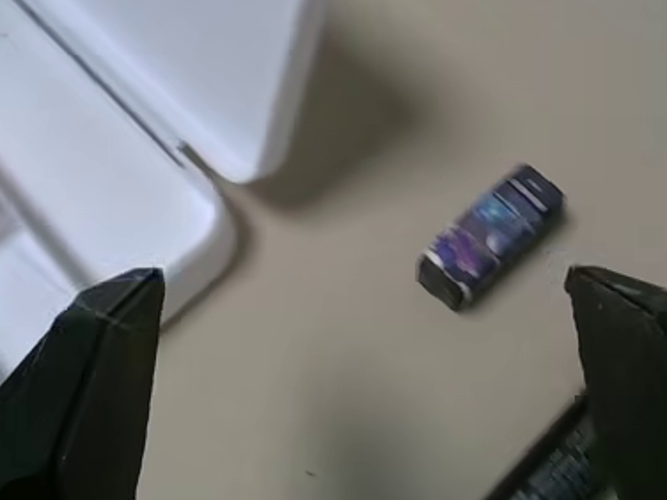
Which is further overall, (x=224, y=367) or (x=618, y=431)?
(x=224, y=367)

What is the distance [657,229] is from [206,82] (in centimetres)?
13.3

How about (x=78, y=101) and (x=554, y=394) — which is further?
(x=78, y=101)

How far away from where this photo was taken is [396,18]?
9.44 inches

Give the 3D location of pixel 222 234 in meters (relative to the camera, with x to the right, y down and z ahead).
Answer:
(-0.032, -0.004, 0.202)

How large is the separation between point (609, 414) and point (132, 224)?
0.483 feet

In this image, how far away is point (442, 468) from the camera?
17.5 cm

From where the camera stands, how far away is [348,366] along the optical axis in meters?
0.188

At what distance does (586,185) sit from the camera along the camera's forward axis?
204 mm

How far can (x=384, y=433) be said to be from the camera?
0.588ft

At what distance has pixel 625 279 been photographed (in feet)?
0.370

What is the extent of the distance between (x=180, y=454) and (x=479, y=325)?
0.284 ft

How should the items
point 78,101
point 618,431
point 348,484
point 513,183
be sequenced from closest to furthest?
point 618,431 → point 348,484 → point 513,183 → point 78,101

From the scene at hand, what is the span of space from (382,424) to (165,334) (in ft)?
0.216

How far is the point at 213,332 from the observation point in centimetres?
19.6

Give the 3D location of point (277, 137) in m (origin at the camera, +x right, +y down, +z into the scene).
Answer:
(-0.015, -0.030, 0.186)

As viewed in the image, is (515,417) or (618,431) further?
(515,417)

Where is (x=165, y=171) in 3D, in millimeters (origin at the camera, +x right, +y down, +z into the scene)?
(-51, -24, 214)

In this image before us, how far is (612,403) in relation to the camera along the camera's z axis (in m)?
0.105

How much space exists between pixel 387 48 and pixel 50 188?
0.119 m

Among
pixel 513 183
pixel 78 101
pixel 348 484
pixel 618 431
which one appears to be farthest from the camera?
pixel 78 101

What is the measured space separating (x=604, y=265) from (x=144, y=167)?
0.452 feet

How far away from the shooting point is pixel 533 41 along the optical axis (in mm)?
228
